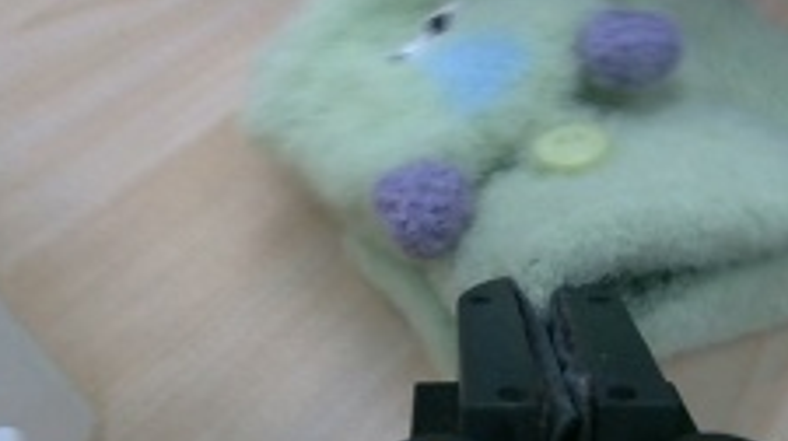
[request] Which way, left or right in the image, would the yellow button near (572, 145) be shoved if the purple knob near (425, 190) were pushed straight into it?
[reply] right
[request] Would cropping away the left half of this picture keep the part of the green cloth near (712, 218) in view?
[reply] yes
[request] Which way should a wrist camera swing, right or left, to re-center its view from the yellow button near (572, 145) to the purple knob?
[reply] left
